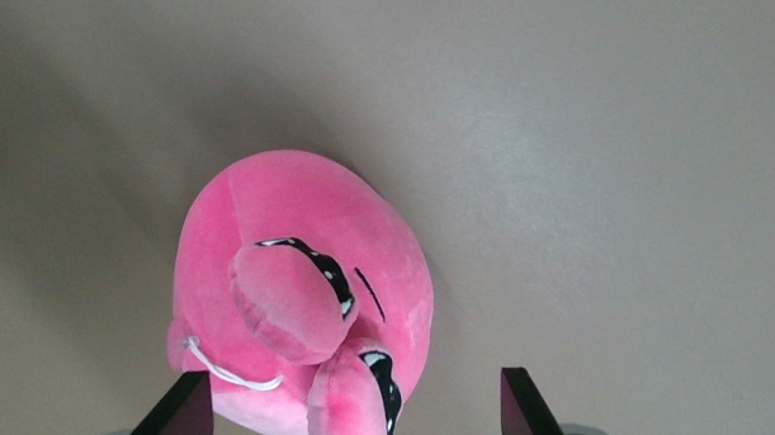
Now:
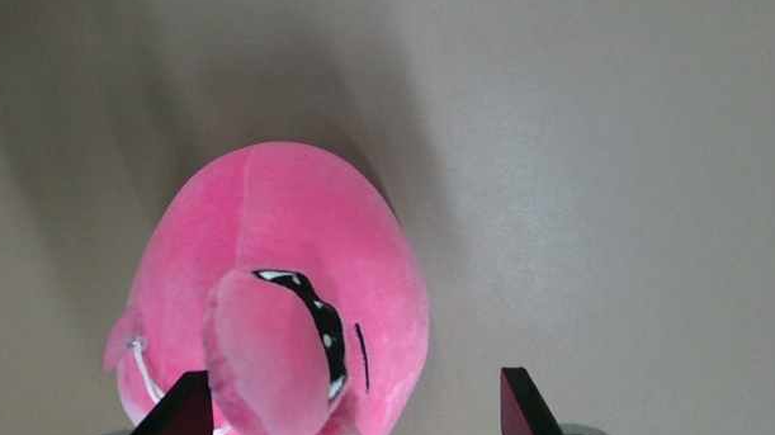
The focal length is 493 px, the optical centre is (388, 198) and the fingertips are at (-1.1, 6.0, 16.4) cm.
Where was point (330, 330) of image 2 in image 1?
[330, 268]
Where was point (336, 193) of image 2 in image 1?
[307, 175]
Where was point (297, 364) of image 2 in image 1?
[307, 289]
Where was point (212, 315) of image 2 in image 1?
[235, 282]
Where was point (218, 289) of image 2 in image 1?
[234, 264]
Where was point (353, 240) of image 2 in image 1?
[331, 205]
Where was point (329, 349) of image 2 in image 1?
[331, 280]
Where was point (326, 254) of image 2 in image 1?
[313, 221]
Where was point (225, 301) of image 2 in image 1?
[241, 269]
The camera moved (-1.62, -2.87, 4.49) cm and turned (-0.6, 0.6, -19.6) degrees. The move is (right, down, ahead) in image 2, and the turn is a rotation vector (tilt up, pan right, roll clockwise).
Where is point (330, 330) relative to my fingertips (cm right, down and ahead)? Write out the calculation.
Same point in image 1: (330, 268)
Lens distortion: small
With the camera's turn undone = (330, 268) rotated by (0.6, -0.6, 19.6) degrees = (306, 239)
Shift in y = 239 - 330 = -91 px
Pixels from centre = 239 - 198 = 41 px
Depth = (focal length * move down - pixels from centre * move ahead) / shift = (493 * (-2.87) - 41 * 4.49) / (-91) = (-1414.91 - 184.09) / (-91) = -1599 / (-91) = 17.6 cm
Right of the camera = (x - centre x) * depth / focal length = (330 - 388) * 17.6 / 493 = -2.1 cm
Down from the camera = (y - centre y) * depth / focal length = (330 - 198) * 17.6 / 493 = 4.7 cm
Offset = (right, down, depth) - fingertips = (-2.1, 4.7, 17.6) - (-1.1, 6.0, 16.4) = (-1.0, -1.3, 1.2) cm
Between the fingers? maybe
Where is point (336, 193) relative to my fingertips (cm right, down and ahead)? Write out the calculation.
Same point in image 1: (307, 175)
Lens distortion: small
With the camera's turn undone = (307, 175) rotated by (0.6, -0.6, 19.6) degrees = (315, 143)
Shift in y = 143 - 193 = -50 px
Pixels from centre = 143 - 198 = -55 px
Depth = (focal length * move down - pixels from centre * move ahead) / shift = (493 * (-2.87) - (-55) * 4.49) / (-50) = (-1414.91 - (-246.95)) / (-50) = -1167.96 / (-50) = 23.4 cm
Right of the camera = (x - centre x) * depth / focal length = (336 - 388) * 23.4 / 493 = -2.5 cm
Down from the camera = (y - centre y) * depth / focal length = (193 - 198) * 23.4 / 493 = -0.2 cm
Offset = (right, down, depth) - fingertips = (-2.5, -0.2, 23.4) - (-1.1, 6.0, 16.4) = (-1.4, -6.2, 7.0) cm
Between the fingers? no
